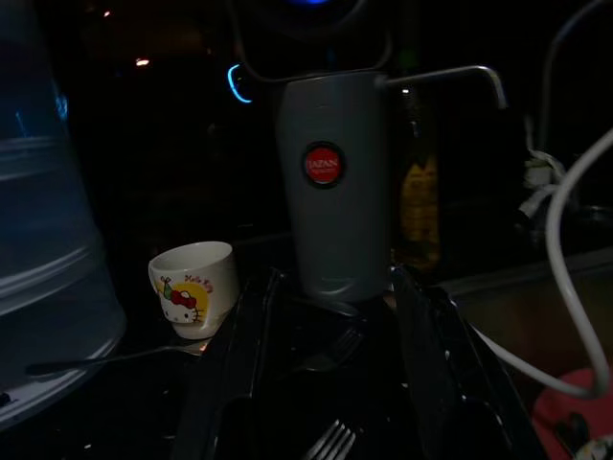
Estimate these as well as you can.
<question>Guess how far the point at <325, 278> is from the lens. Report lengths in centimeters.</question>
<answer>Somewhere near 43.1 cm.</answer>
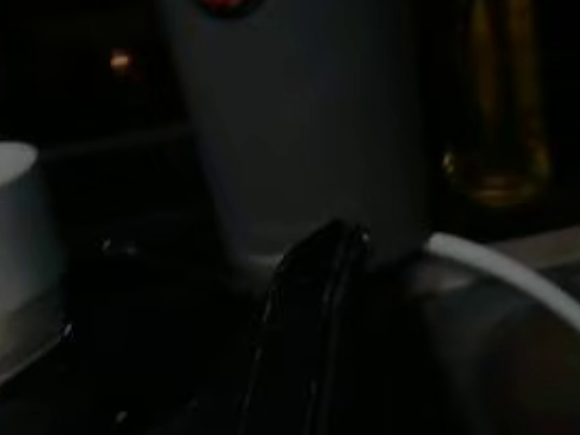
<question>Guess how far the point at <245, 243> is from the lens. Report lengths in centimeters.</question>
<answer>Somewhere near 43.7 cm.</answer>
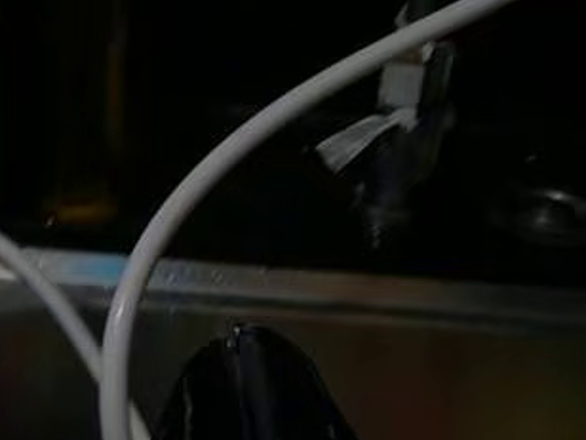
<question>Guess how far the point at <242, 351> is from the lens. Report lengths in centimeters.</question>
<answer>Somewhere near 9.5 cm.</answer>
